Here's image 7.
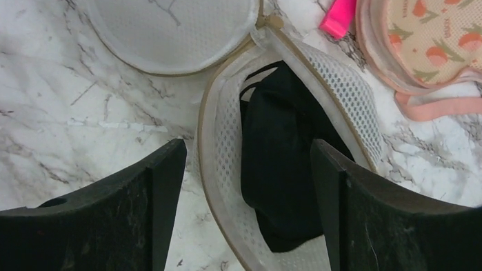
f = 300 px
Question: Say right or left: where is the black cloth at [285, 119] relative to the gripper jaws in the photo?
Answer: right

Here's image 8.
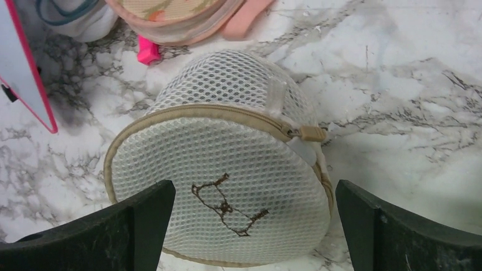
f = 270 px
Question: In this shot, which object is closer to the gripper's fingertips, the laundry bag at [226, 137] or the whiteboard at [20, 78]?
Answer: the laundry bag

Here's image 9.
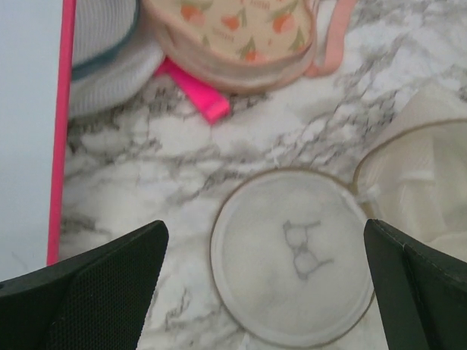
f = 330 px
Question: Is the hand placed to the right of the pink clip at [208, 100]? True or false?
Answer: true

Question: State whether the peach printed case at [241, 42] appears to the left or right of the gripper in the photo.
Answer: left

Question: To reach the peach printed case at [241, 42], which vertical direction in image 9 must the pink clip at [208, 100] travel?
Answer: up

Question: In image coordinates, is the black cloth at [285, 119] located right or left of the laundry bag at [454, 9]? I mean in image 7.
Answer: left

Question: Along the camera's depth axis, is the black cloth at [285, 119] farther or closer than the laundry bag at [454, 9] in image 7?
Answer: closer

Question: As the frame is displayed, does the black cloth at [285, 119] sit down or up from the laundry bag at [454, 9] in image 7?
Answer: down

